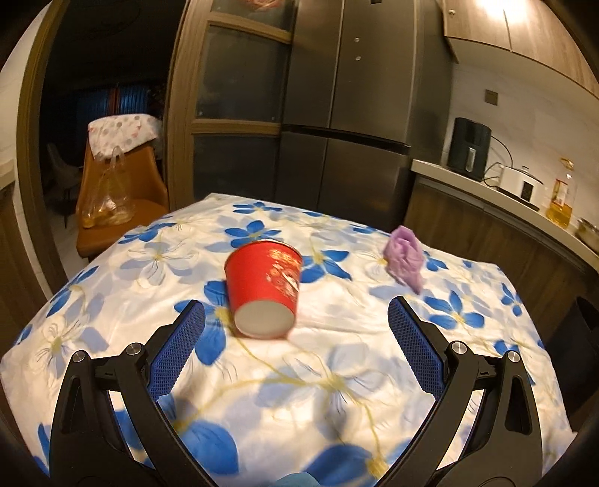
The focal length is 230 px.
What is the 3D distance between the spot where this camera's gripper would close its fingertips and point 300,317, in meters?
0.099

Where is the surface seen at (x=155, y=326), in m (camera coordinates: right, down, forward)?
(-0.129, 0.079, 0.167)

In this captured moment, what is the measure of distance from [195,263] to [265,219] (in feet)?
0.619

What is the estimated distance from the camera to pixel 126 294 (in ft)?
0.614

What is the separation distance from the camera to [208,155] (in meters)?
1.014

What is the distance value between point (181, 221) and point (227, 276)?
0.211 meters

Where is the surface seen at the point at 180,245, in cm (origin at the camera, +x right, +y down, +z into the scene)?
(-16.4, 1.0, 29.4)

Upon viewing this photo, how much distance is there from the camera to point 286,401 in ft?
0.450

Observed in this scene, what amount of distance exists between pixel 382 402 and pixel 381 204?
2.623 ft

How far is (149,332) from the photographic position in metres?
0.159

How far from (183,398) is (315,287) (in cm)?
18.8

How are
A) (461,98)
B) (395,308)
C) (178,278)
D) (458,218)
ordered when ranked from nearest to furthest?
(395,308) < (178,278) < (458,218) < (461,98)

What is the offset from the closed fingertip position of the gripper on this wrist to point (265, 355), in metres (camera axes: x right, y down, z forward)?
(-0.026, 0.062, 0.041)

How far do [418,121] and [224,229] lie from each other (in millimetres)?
835

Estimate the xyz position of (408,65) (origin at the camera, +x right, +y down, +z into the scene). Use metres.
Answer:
(0.405, -0.629, 0.576)

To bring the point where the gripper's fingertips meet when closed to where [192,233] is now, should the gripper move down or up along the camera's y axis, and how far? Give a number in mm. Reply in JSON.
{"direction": "up", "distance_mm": 42}

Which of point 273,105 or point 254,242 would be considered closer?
point 254,242

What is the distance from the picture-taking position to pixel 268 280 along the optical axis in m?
0.183

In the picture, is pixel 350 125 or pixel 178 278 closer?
pixel 178 278

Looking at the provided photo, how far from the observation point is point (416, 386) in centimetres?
15.0

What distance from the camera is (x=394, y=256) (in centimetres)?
30.8

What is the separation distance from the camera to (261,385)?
0.476 ft

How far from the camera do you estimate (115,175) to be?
0.630 m

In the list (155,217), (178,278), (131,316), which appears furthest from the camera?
(155,217)

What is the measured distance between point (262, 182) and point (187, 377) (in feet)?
4.164

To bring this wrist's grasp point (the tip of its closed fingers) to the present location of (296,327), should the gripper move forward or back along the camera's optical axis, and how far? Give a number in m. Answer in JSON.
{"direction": "forward", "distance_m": 0.076}

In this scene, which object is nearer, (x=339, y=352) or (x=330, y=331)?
(x=339, y=352)
